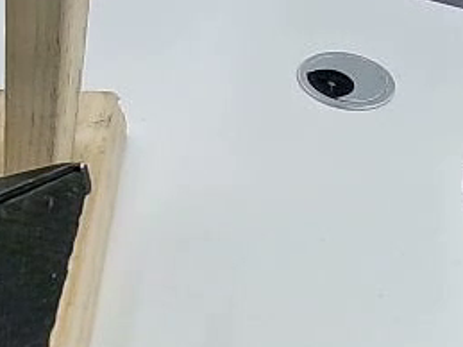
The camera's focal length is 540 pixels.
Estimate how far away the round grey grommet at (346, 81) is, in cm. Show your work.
Real size ≈ 5.9 cm
Edge pixels: (299, 81), (394, 81)
Size in pixels = 394 - 299 = 95 px
Depth = focal length · real size / size in pixels = 540 · 5.9 / 95 = 33.5 cm
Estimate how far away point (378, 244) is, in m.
0.238
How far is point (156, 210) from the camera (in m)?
0.240
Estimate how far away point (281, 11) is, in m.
0.382
